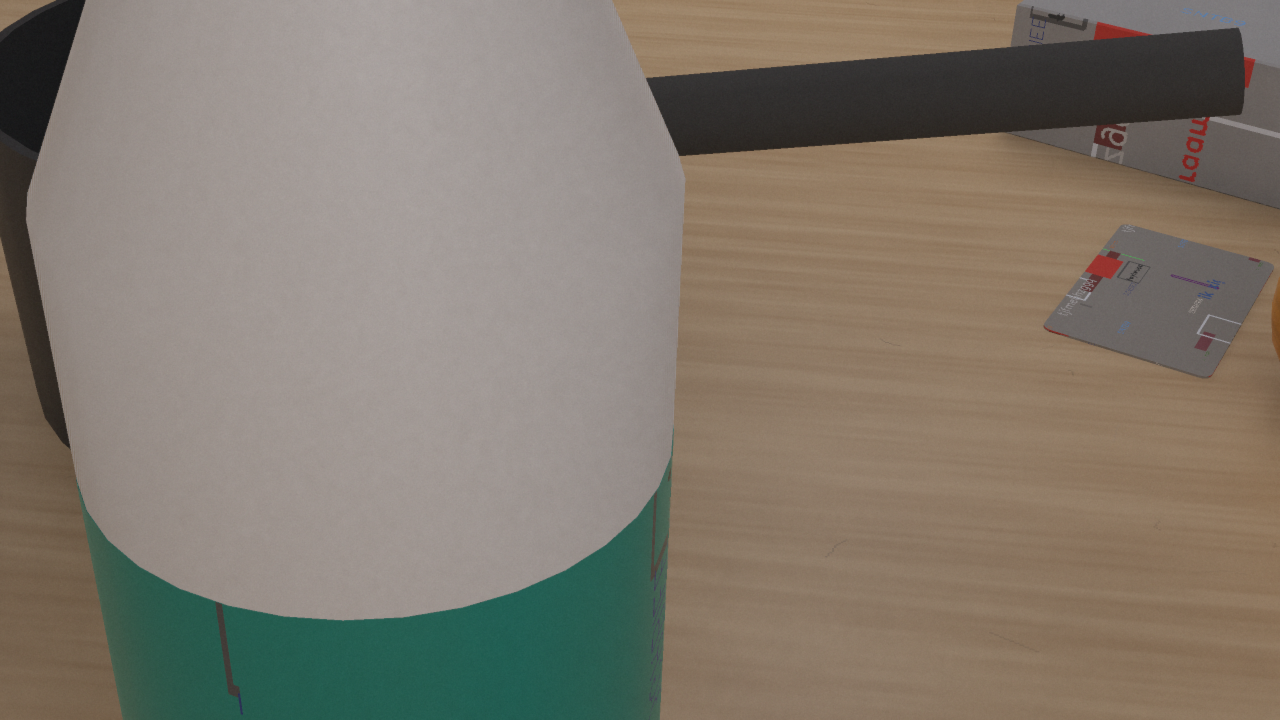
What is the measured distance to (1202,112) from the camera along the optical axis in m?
0.412

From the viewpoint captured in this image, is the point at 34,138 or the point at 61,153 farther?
the point at 34,138

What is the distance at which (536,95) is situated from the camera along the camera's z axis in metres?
0.167

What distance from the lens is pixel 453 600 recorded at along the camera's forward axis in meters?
0.183

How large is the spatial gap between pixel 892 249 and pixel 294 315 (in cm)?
42.7

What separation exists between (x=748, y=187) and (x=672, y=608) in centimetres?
23.6

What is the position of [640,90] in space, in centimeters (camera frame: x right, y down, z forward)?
(0.0, -3.0, 18.6)

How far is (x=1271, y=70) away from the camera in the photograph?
583 mm

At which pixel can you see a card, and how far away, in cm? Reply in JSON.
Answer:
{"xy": [1161, 300], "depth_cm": 54.4}

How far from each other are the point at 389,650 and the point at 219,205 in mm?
55

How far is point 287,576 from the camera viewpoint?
0.179m

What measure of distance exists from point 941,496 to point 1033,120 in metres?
0.105

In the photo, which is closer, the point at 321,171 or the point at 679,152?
the point at 321,171

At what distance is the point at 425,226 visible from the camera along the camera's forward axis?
163 millimetres

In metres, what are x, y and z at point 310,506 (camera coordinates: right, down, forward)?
(-0.035, 0.015, 0.174)

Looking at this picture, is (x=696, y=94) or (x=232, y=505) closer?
(x=232, y=505)

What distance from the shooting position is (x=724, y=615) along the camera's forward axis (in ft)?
1.340

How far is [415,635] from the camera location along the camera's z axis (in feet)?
0.605
